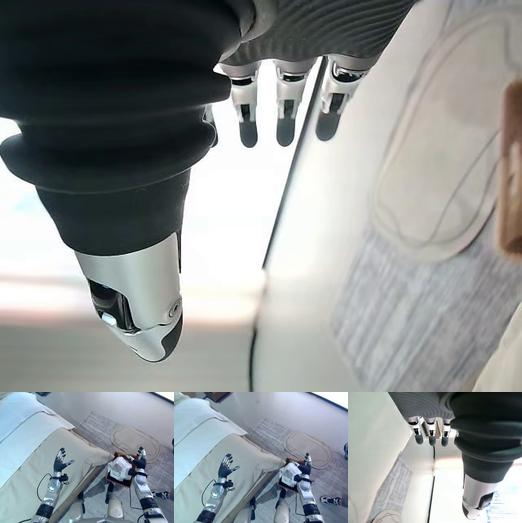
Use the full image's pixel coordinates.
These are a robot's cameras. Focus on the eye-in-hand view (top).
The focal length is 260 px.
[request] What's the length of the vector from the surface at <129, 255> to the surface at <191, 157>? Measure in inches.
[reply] It comes to 1.3 inches.
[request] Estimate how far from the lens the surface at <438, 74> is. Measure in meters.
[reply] 0.811 meters, roughly.
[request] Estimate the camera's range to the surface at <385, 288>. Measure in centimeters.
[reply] 92.0 centimeters.
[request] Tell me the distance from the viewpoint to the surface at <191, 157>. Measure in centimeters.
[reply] Its depth is about 6.0 centimeters.
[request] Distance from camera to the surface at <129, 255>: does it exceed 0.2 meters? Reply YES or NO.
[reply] NO
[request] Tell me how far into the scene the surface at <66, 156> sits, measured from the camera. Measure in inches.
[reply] That's 1.9 inches.
